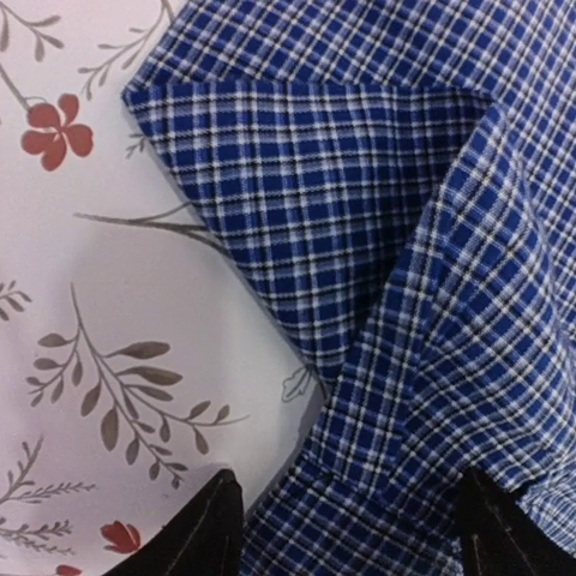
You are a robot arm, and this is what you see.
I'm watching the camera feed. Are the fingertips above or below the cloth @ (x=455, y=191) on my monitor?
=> below
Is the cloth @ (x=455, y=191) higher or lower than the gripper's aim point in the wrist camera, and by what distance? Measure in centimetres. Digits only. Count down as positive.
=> -7.0
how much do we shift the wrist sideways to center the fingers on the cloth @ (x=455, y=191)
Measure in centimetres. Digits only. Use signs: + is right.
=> 2.1
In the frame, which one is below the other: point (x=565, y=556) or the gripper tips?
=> point (x=565, y=556)
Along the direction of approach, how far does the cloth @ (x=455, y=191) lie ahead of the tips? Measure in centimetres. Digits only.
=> 1.6
